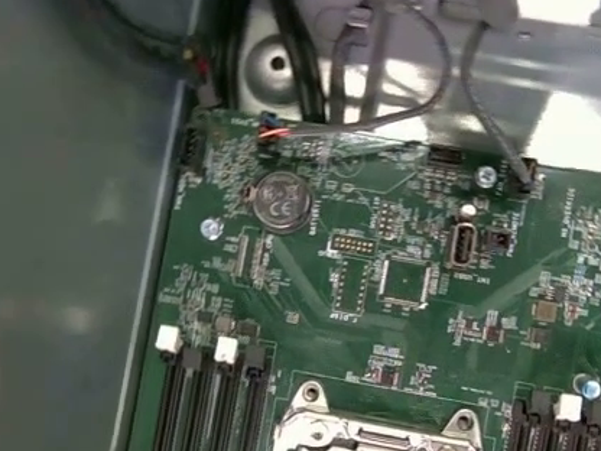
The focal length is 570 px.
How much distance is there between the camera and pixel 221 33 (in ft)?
0.764

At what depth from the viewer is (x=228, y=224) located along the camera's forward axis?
0.213m

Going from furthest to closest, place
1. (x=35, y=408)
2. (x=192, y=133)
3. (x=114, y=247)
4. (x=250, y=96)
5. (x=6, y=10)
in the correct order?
1. (x=250, y=96)
2. (x=192, y=133)
3. (x=114, y=247)
4. (x=35, y=408)
5. (x=6, y=10)

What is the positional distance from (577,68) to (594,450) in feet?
0.463

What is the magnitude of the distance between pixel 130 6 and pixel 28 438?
0.396ft

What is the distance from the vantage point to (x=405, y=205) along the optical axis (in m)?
0.206

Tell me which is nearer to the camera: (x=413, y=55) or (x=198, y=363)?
(x=198, y=363)

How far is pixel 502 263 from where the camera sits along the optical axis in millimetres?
199

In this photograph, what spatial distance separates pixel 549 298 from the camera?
195mm

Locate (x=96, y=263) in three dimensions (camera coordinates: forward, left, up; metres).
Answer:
(0.173, 0.060, -0.012)

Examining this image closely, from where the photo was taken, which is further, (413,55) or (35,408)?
(413,55)

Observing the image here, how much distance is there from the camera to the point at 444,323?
0.199 metres

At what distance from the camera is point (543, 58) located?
0.219 metres

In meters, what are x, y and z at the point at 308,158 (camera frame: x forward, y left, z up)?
(0.212, -0.003, 0.024)

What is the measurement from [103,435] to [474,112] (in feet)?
0.585

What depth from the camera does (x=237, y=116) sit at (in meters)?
0.218

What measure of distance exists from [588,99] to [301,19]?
0.379 feet

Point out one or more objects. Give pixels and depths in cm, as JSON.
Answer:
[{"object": "cover", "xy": [376, 443], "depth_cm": 19.2}]
